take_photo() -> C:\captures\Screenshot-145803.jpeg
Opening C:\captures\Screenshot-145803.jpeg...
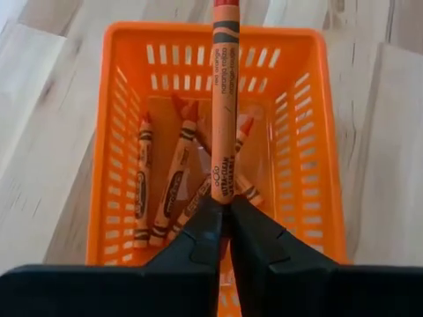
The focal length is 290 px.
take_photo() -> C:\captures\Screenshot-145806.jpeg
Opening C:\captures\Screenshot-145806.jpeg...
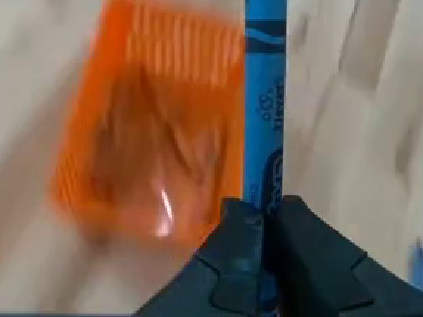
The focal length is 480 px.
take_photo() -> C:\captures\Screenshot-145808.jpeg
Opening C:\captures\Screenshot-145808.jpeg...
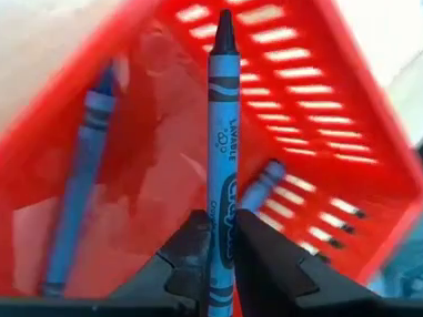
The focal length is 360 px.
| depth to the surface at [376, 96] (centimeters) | 10.0 |
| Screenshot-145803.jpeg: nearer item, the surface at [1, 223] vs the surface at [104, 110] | surface at [104, 110] |
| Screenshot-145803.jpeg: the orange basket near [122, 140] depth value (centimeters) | 15.1 |
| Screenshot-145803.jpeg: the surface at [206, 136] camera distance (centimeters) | 18.5 |
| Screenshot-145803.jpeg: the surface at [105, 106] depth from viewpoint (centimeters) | 13.1 |
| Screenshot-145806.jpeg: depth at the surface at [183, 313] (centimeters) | 5.8 |
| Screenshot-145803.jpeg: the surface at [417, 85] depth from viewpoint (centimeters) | 21.7 |
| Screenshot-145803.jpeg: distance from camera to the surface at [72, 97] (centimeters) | 18.9 |
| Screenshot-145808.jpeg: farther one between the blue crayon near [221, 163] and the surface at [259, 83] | surface at [259, 83] |
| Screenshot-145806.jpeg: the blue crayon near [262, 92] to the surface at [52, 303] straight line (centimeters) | 21.8 |
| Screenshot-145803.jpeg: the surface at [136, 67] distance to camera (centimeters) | 16.1 |
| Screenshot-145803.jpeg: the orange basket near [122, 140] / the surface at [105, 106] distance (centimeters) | 2.4 |
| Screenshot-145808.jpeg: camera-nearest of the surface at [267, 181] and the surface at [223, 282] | surface at [223, 282] |
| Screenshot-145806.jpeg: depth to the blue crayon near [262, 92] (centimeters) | 9.4 |
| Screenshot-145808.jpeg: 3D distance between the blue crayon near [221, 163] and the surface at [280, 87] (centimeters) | 4.0 |
